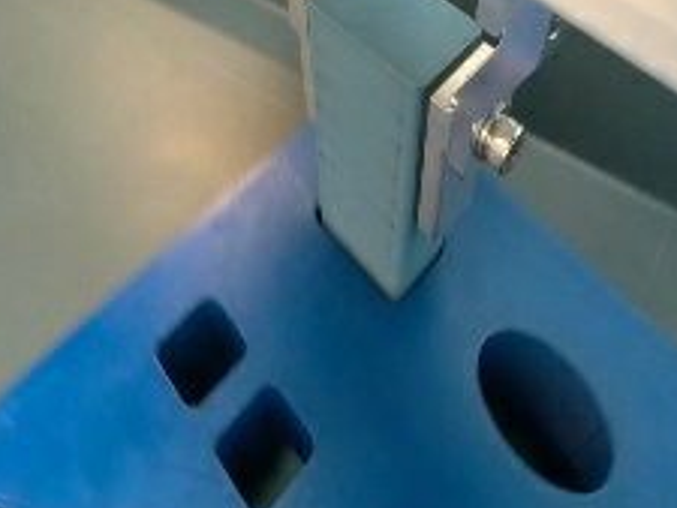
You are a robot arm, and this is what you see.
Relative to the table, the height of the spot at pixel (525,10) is 13.0 cm.
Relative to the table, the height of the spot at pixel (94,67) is 0.0 cm.
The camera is 19.0 cm above the table.
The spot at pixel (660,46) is 14.8 cm above the table.
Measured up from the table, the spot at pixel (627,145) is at 1.7 cm.
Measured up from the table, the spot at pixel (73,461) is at 4.9 cm.
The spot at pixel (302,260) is 4.9 cm above the table.
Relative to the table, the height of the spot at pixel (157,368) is 4.9 cm.
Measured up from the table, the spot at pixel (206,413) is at 4.9 cm.
